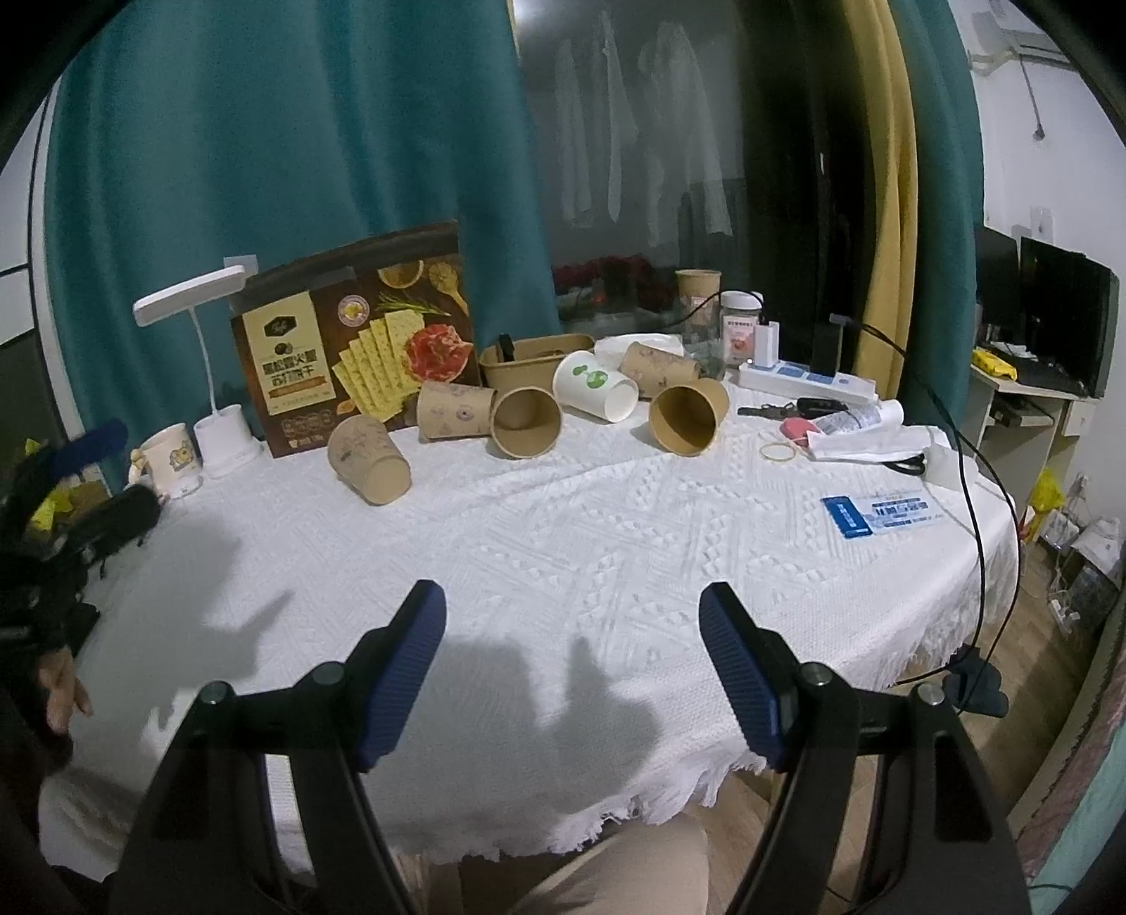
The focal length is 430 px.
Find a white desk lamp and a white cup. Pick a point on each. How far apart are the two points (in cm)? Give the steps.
White desk lamp: at (229, 446), depth ≈ 51.6 cm
White cup: at (584, 386), depth ≈ 48.4 cm
Difference in the image plane ≈ 54.8 cm
Depth difference = 51.6 - 48.4 = 3.2 cm
Distance = √(difference in the image plane² + depth difference²) = √(54.8² + 3.2²) = 54.9 cm
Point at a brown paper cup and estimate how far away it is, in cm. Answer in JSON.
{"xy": [365, 455], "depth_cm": 37.9}
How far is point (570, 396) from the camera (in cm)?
50.1
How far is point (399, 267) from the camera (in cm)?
45.9
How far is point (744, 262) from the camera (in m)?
1.086
